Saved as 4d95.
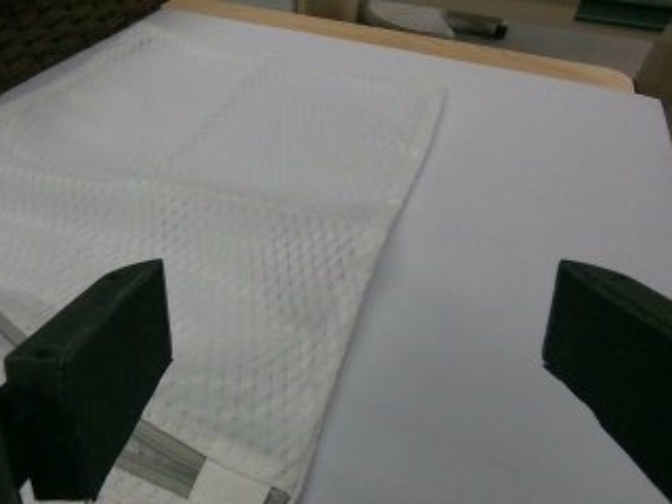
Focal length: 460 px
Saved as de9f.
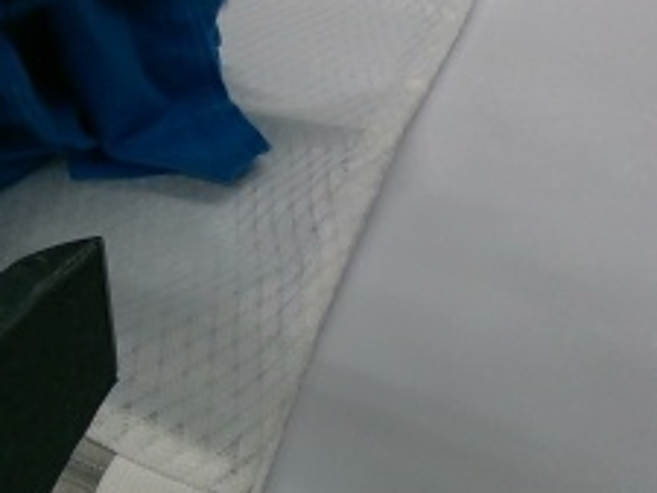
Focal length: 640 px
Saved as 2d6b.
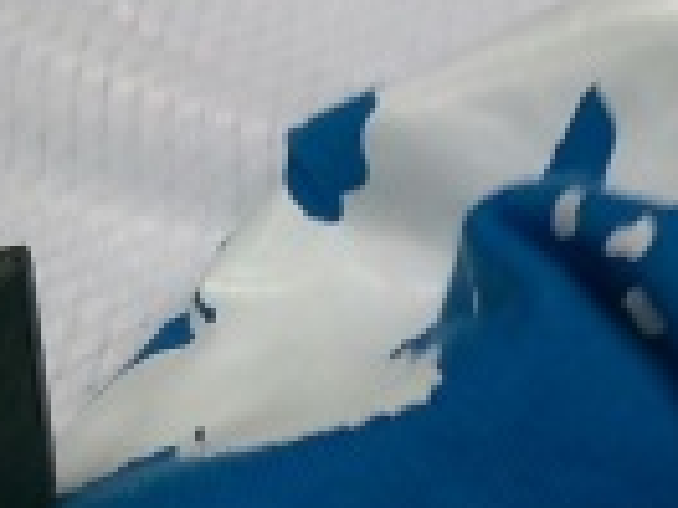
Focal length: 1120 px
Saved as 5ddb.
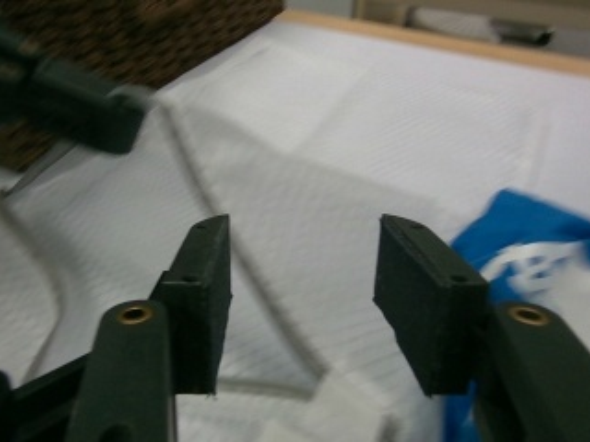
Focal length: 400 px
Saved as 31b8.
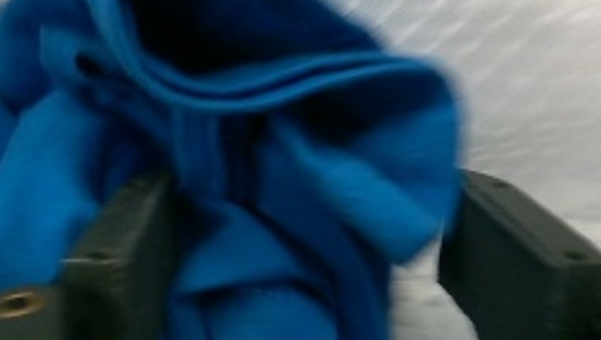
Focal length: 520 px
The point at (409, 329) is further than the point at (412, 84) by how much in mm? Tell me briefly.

Close to 46 mm.

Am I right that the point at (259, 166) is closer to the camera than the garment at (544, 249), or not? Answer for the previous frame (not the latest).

no

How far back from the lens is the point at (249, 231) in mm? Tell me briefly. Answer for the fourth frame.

236 mm.

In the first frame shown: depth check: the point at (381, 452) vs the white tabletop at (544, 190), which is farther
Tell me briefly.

The more distant is the white tabletop at (544, 190).

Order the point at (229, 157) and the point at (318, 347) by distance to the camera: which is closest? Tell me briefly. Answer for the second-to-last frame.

The point at (318, 347) is closer.

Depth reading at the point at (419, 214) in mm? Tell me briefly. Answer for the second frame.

About 201 mm.

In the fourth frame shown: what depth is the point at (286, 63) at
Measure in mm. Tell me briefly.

The point at (286, 63) sits about 391 mm away.

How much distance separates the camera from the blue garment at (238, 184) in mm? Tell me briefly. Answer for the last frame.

The depth is 93 mm.

